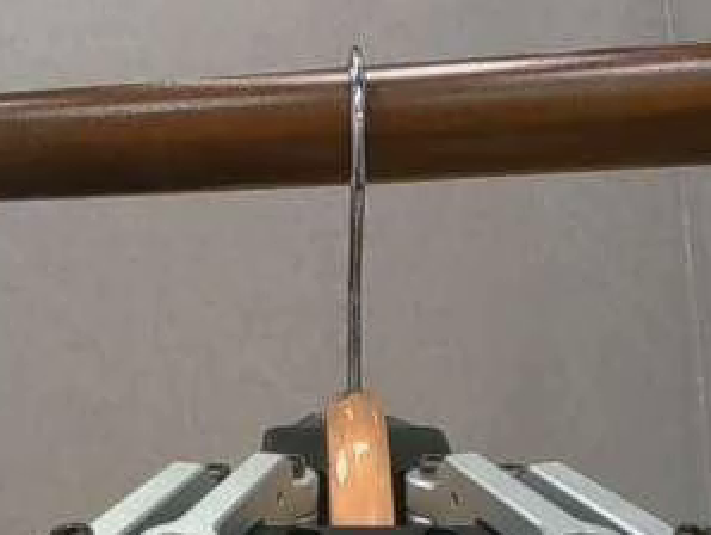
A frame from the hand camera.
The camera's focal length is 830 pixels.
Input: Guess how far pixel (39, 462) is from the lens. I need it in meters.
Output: 0.783 m
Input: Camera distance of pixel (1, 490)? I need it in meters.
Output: 0.778 m
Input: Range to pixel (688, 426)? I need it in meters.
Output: 0.871 m
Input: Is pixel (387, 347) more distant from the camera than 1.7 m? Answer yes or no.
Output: no
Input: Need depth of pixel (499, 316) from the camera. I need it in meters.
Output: 0.828 m
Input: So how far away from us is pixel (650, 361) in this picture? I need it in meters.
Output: 0.847 m
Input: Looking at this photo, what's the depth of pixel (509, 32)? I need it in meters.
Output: 0.855 m
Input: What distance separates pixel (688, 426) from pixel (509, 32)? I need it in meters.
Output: 0.439 m
